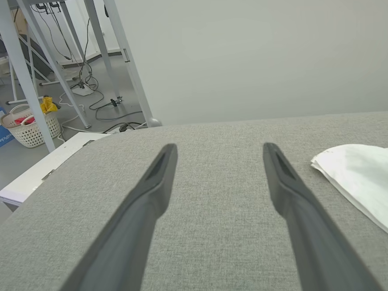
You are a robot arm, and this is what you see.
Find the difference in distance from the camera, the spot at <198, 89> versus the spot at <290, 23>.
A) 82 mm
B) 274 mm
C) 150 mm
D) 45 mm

C

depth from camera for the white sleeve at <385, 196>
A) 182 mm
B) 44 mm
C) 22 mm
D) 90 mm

A

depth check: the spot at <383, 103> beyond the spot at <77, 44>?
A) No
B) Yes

A

